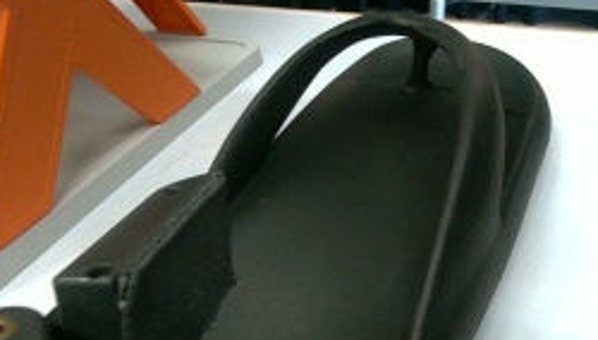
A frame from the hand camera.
<question>What's the camera's distance to the white base plate at <111, 159>? A rough figure will do. Write 'N/A' for anything that's not in the picture.</question>
<answer>about 250 millimeters</answer>
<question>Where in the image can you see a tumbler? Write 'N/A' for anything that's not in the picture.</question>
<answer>N/A</answer>
